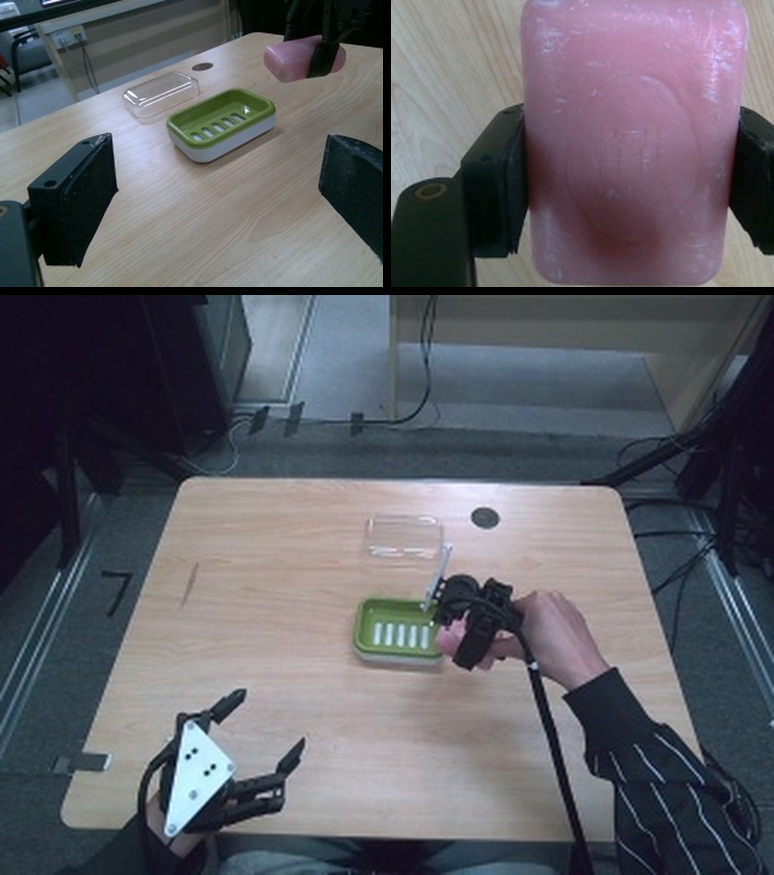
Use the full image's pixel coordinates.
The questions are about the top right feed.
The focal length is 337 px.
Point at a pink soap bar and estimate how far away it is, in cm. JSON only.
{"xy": [629, 133], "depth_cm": 6.8}
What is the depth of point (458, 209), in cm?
6.0
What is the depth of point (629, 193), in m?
0.071
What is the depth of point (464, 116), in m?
0.170
